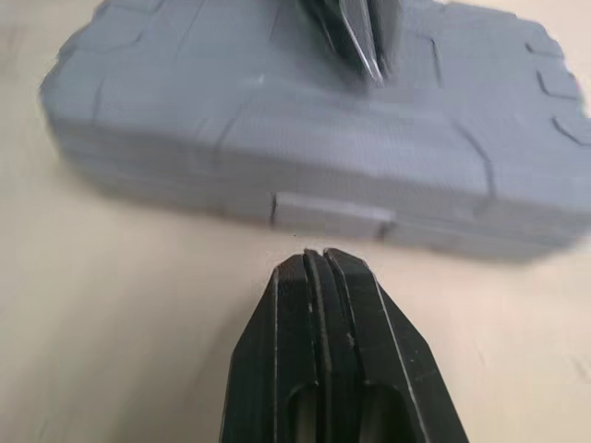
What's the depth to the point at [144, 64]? 11.0 cm.
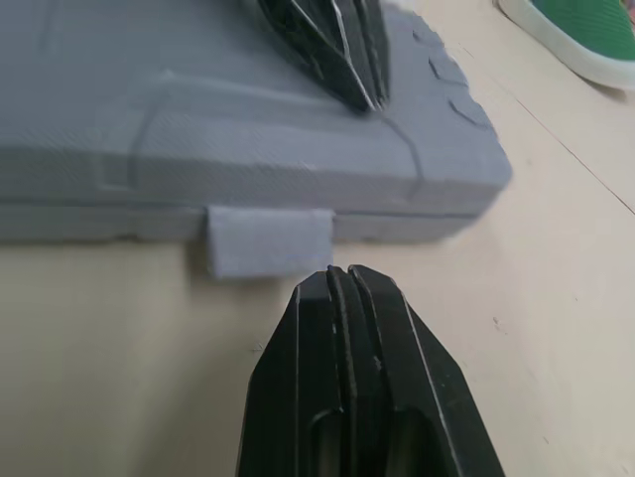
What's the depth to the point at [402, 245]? 15.9 cm.
